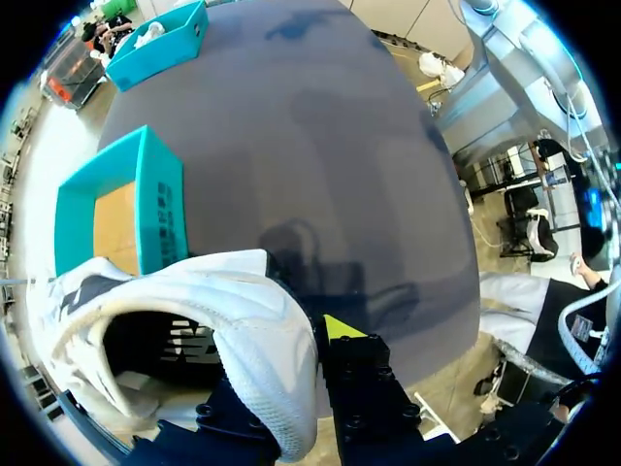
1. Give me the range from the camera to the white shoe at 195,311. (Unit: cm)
7.3 cm
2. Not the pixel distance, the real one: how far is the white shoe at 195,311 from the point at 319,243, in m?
0.290 m
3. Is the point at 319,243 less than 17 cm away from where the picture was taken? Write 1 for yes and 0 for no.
0
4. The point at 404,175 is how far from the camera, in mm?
392 mm
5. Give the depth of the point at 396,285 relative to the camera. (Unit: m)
0.365 m
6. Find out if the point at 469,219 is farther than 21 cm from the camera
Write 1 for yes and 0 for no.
1
